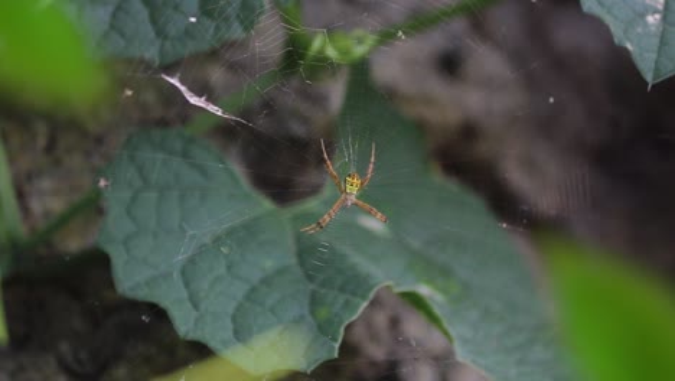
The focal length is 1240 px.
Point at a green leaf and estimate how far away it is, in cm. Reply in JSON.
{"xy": [209, 254], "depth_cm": 32.6}
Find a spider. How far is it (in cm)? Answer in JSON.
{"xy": [346, 194], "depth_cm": 37.0}
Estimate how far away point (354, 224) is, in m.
0.371
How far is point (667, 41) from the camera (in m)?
0.308
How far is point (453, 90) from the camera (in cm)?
47.0
